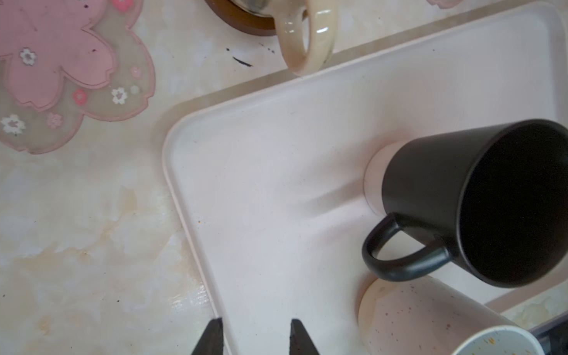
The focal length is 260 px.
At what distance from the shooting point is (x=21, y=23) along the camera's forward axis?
16.0 cm

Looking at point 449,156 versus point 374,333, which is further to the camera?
point 374,333

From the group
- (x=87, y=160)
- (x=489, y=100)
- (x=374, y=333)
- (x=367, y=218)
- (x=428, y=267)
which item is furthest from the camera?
(x=489, y=100)

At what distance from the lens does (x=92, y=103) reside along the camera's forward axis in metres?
0.178

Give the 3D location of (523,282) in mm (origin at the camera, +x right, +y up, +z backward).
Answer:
(135, -57, -164)

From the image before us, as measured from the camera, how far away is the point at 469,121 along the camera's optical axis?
0.877ft

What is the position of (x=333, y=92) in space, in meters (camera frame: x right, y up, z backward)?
(0.040, 0.067, -0.227)

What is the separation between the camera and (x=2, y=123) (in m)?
0.163

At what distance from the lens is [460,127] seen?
265 millimetres

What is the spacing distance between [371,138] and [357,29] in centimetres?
8.6

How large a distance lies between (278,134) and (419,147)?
103 mm

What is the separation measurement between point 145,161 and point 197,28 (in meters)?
0.104

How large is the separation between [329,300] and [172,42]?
0.247 meters

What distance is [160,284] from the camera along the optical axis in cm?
20.5

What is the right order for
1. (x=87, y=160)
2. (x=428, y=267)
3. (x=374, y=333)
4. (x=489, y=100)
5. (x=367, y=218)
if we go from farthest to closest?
(x=489, y=100)
(x=367, y=218)
(x=374, y=333)
(x=87, y=160)
(x=428, y=267)

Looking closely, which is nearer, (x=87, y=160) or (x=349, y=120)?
(x=87, y=160)

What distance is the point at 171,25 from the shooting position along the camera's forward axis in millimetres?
188

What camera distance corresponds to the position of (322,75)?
21.8 cm

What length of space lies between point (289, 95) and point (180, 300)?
7.29 inches

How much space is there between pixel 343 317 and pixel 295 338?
19.9 cm

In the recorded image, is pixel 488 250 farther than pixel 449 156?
Yes

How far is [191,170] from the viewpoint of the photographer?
20.1 centimetres

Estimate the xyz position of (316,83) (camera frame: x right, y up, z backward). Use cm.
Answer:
(2.5, 7.2, -22.0)
